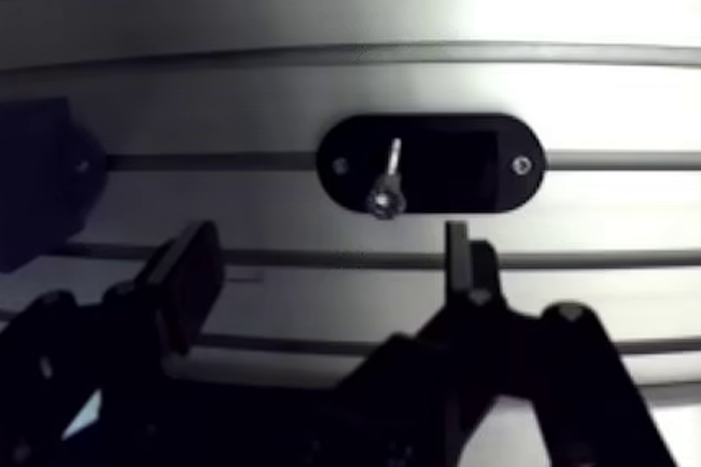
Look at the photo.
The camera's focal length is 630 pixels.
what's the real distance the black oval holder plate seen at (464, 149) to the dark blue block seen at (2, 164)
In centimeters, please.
My estimate is 21.5 centimeters.
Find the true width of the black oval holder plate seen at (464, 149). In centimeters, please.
roughly 4.3 centimeters
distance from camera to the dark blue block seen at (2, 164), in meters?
0.237 meters.
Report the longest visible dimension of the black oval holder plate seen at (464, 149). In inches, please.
That's around 4.1 inches.
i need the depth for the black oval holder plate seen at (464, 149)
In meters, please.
Close to 0.276 meters.
